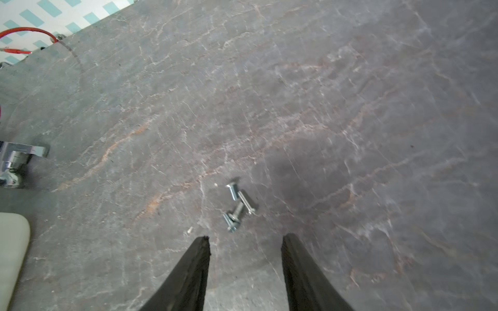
Report the distance the screw at pixel (x=251, y=211) lies ahead of the fingertips along the gripper's heading. [cm] Approx. 5.4 cm
How much do the fingers need to go left or right to get in line with the screw at pixel (x=251, y=211)? [cm] 0.5 cm to the right
